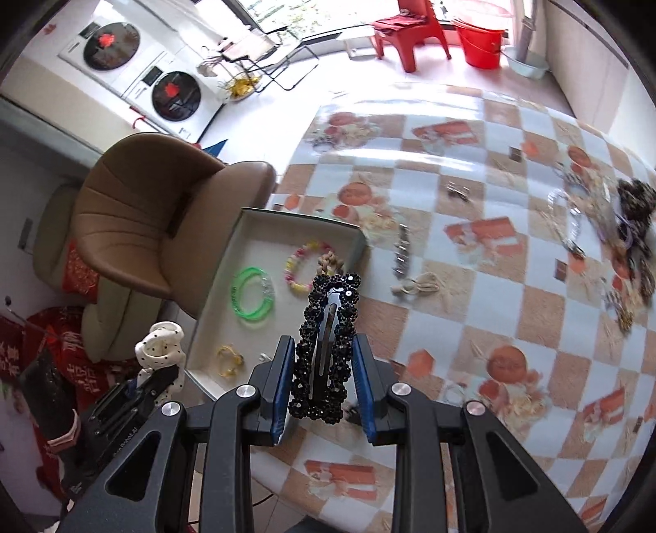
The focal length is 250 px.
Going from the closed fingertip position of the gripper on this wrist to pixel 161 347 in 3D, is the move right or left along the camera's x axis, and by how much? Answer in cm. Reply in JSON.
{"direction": "left", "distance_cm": 14.2}

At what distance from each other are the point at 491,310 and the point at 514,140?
0.263 metres

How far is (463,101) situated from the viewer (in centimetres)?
29.5

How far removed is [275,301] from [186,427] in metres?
0.287

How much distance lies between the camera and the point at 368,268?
0.312 m

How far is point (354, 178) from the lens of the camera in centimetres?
35.4

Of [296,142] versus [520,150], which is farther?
[296,142]

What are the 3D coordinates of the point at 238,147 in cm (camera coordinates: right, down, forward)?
(-57.0, -90.7, 149.0)

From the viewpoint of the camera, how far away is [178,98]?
1446 mm

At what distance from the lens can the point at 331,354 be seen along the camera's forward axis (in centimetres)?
11.5

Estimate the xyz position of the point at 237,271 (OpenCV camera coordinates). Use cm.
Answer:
(-13.8, -1.5, 39.7)

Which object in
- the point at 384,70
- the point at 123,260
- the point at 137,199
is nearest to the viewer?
the point at 123,260

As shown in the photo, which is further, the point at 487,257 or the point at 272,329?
the point at 272,329

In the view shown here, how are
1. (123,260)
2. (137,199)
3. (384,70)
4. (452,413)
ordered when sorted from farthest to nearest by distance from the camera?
1. (384,70)
2. (137,199)
3. (123,260)
4. (452,413)

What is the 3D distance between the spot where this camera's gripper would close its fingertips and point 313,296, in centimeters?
2.9

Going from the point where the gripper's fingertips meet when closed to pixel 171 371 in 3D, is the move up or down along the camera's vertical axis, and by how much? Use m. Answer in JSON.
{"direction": "down", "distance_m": 0.049}

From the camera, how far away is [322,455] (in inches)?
10.53

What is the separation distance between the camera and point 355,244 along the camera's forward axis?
288 mm

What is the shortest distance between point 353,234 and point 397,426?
265 mm

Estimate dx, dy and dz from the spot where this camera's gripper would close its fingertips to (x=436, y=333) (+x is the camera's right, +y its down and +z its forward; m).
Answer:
(0.128, 0.023, 0.128)

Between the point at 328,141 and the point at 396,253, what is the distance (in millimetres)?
245

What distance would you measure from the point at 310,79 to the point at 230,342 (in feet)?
6.225

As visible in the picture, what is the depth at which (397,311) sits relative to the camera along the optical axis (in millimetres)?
282

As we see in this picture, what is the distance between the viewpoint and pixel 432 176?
0.303 m

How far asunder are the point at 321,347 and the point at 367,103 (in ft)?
1.485

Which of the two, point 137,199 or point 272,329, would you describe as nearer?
point 272,329

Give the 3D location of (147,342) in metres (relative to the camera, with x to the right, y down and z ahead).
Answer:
(-0.150, 0.053, 0.175)
